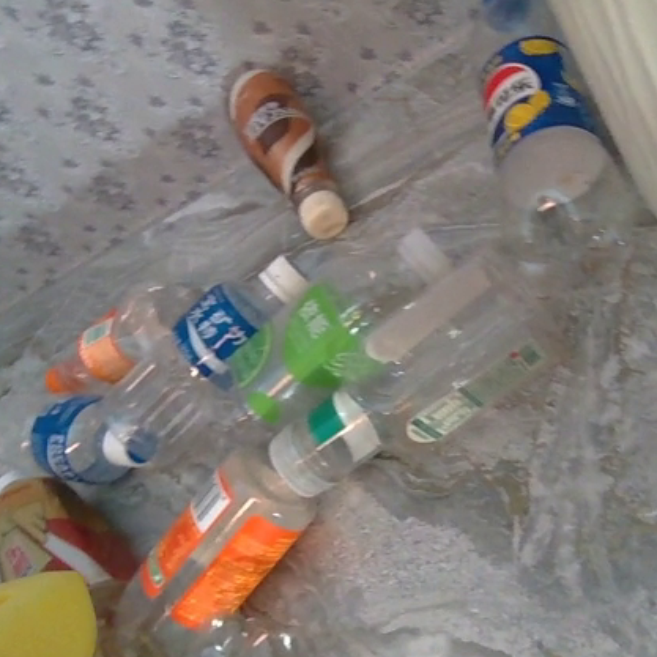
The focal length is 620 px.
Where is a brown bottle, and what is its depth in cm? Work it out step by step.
Position in the image: (271, 122)
Edge pixels: (261, 170), (316, 140)
Apparent size = sqrt((316 - 261)^2 + (170 - 140)^2) = 63 px
Real size ≈ 4.8 cm
Depth = focal length * real size / apparent size = 620 * 4.8 / 63 = 47.2 cm
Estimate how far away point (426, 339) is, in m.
0.310
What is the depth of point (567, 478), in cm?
29.1
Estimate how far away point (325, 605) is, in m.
0.331
